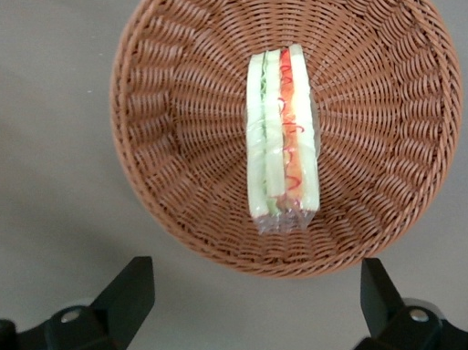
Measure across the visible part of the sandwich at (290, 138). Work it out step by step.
Actual size ≈ 4.9 cm
Edges: (247, 140), (316, 137)
Apparent size = √((316 − 247)² + (140 − 137)²) = 69 px
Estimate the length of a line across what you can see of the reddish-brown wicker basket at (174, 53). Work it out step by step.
Actual size ≈ 28.8 cm
Edges: (110, 102), (461, 102)
Apparent size = 461 − 110 = 351 px
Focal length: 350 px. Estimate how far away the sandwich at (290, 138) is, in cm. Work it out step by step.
Depth = focal length × actual size / apparent size = 350 × 4.9 / 69 = 24.9 cm
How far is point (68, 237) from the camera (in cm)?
38.0
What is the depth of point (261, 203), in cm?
23.6
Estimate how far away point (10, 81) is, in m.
0.349
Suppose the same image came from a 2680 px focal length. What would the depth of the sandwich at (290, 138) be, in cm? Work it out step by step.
Depth = focal length × actual size / apparent size = 2680 × 4.9 / 69 = 190.3 cm
